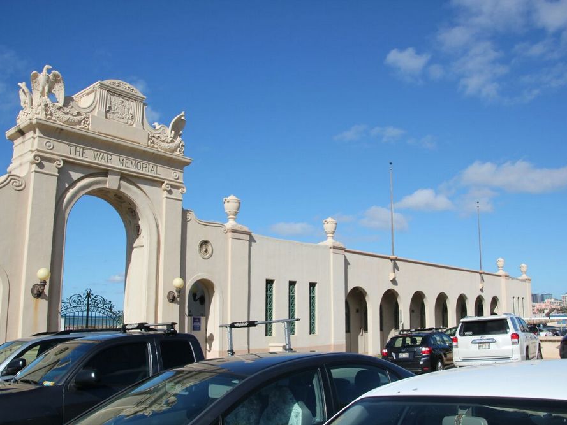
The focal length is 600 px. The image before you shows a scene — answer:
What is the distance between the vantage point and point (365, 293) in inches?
1070

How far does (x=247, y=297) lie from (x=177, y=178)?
4.86 metres

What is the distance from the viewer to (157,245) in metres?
18.0

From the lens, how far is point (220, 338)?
19.3 meters

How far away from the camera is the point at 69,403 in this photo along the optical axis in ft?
21.5

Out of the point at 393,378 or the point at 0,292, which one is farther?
the point at 0,292

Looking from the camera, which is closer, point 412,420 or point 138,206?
point 412,420

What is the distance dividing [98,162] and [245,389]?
13.4 m

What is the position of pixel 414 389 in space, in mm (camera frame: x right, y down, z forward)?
(697, 946, 3219)

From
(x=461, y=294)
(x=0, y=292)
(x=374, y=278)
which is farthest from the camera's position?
(x=461, y=294)

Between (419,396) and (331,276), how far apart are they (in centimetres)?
2170

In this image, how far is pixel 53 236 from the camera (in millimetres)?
15517

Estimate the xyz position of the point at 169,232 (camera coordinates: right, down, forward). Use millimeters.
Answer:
(-3447, 601, 18251)

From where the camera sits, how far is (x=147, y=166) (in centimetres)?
1800

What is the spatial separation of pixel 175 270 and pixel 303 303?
6.75 meters

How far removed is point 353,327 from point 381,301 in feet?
6.09

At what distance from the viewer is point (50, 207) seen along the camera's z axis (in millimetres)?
15477

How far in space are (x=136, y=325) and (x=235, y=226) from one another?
32.5 feet

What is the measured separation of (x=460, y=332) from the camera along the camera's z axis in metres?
16.1

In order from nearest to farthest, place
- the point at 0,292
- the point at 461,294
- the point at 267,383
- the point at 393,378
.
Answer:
1. the point at 267,383
2. the point at 393,378
3. the point at 0,292
4. the point at 461,294

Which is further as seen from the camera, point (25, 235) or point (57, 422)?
point (25, 235)

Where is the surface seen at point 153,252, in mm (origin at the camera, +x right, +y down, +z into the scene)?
(-3850, 1171, 17778)

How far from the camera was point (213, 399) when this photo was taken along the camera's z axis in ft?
14.9
